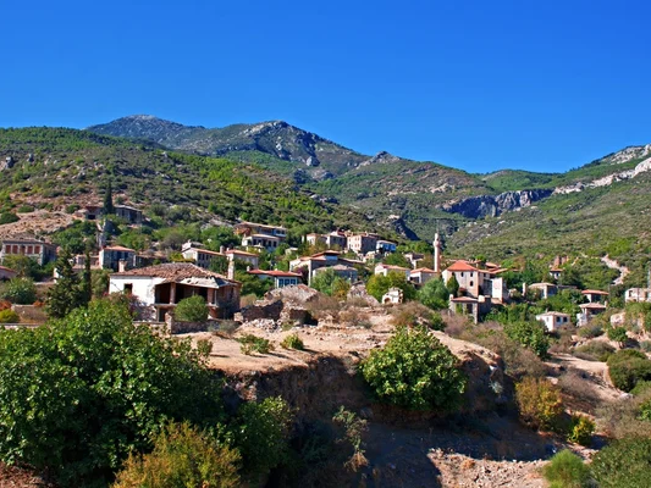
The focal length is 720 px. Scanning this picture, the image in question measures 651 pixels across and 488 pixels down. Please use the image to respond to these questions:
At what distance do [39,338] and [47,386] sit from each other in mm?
1637

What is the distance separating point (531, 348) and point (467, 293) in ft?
76.2

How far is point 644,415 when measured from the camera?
26629mm

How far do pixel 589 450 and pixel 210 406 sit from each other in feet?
48.7

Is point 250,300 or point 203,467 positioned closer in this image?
point 203,467

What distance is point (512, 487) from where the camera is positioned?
1971cm

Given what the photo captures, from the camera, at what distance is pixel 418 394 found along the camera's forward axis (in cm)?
2178

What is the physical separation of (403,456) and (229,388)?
6.05 m

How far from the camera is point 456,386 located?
22.7 meters

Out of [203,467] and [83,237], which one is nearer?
[203,467]

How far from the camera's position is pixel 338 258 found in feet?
215

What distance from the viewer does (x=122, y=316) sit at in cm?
1603

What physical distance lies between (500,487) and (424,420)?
3.57 metres

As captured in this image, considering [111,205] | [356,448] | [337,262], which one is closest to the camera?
[356,448]

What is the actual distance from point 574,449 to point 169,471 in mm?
16361

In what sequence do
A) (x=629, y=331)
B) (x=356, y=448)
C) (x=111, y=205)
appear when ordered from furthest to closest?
(x=111, y=205)
(x=629, y=331)
(x=356, y=448)

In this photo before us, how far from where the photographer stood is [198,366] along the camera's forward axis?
15.8m

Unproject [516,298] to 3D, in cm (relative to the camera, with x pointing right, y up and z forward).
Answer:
(1757, -502, 6601)

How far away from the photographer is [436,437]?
22.0 m

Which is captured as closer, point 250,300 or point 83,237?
point 250,300

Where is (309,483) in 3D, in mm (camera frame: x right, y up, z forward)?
(-365, -5518, 16436)

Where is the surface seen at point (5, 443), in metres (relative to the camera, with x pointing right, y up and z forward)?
(-5.74, -3.59, 12.81)

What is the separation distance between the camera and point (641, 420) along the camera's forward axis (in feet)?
86.1
